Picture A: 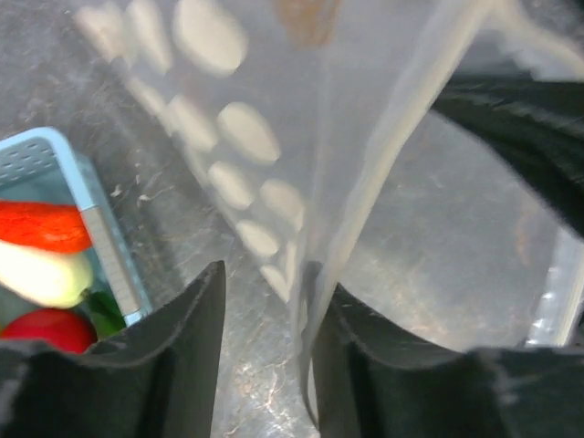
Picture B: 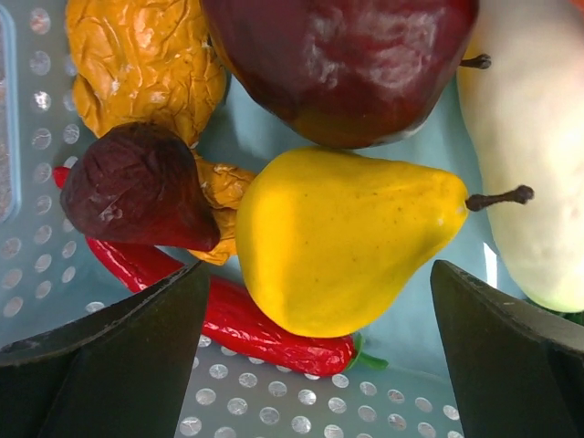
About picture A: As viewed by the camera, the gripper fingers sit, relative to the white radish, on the right.
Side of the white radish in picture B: right.
